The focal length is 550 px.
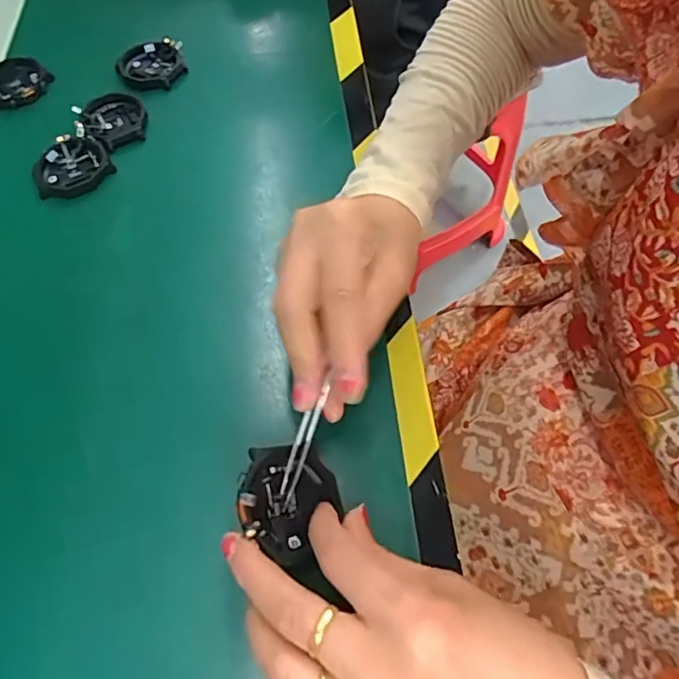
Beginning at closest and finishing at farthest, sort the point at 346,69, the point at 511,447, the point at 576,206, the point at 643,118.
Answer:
the point at 643,118 < the point at 576,206 < the point at 511,447 < the point at 346,69

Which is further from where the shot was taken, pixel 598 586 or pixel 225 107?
pixel 225 107

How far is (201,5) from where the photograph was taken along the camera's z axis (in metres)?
0.488

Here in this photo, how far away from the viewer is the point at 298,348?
0.246m

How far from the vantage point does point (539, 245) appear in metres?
1.313

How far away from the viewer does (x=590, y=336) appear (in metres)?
0.332

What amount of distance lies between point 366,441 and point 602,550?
0.149 m

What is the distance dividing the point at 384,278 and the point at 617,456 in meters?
0.161

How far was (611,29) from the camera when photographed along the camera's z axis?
0.285m

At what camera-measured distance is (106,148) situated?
0.366 meters

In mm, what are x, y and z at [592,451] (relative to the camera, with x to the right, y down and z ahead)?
(140, 61, 345)

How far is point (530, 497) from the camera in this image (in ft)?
1.187

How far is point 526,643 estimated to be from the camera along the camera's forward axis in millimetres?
214

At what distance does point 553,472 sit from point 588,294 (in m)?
0.107

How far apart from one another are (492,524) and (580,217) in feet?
0.654

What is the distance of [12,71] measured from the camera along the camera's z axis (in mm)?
391

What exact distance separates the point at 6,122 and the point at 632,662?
1.780ft

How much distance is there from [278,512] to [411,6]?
62.6 centimetres

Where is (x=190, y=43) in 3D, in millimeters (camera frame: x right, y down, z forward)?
(-149, -293, 501)

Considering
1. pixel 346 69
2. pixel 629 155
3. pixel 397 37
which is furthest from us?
pixel 397 37

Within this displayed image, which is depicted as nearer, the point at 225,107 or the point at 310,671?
the point at 310,671

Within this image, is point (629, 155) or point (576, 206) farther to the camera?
point (576, 206)

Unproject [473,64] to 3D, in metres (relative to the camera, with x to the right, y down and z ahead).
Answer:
(0.080, -0.170, 0.337)
